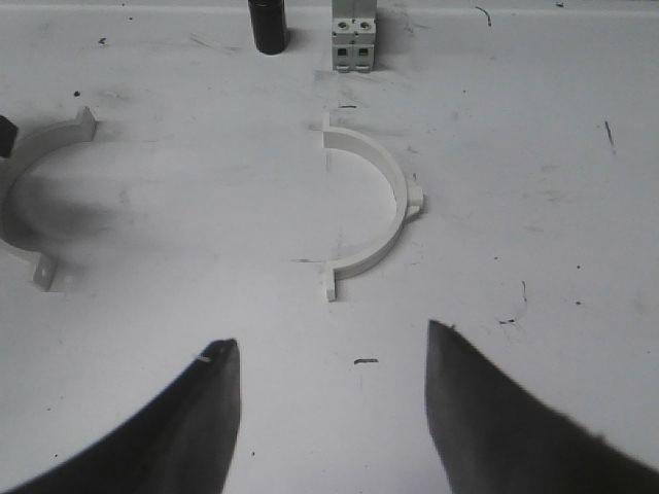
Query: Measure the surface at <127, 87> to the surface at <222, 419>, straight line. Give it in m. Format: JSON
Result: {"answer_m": 0.410}
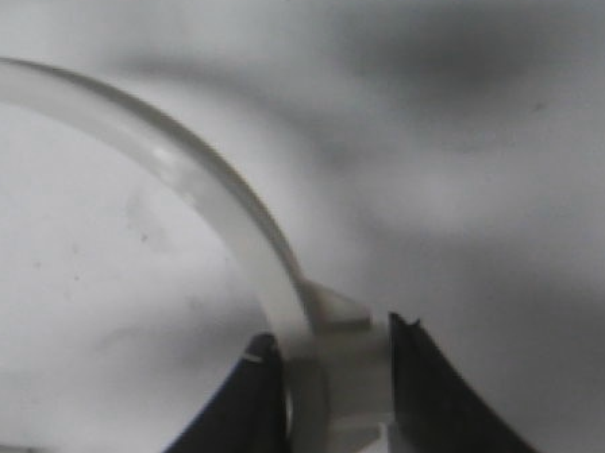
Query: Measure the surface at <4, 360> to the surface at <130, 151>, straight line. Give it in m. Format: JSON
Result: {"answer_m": 0.098}
